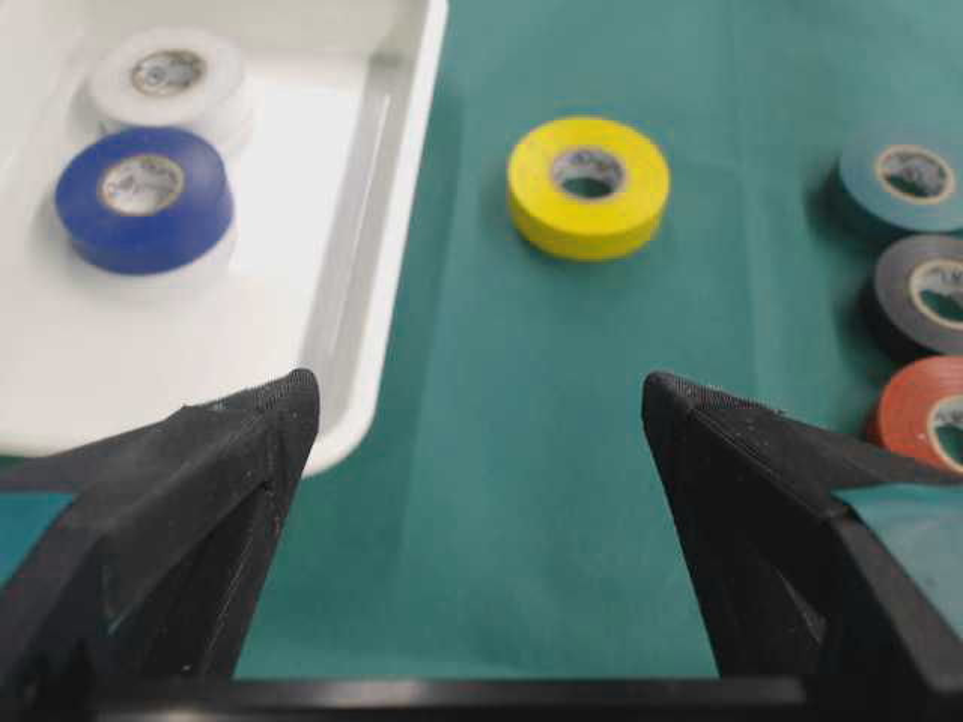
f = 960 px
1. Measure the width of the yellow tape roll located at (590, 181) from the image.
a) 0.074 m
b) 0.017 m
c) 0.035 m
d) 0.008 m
a) 0.074 m
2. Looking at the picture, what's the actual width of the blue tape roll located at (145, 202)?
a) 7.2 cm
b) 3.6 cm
a) 7.2 cm
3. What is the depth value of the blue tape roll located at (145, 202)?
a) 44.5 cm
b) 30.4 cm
a) 44.5 cm
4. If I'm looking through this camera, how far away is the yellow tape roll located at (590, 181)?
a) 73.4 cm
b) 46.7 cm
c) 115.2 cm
b) 46.7 cm
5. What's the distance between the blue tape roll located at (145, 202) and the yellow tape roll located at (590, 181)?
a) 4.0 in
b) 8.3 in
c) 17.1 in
b) 8.3 in
